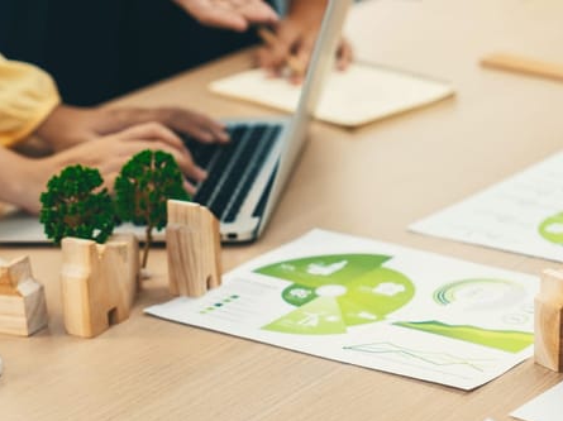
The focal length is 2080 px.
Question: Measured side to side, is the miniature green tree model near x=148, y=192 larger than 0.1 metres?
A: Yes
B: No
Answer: B

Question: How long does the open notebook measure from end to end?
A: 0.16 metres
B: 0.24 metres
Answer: B

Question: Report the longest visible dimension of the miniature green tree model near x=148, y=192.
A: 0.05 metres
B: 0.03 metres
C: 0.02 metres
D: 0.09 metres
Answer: D

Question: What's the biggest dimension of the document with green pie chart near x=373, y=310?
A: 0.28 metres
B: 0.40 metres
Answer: A

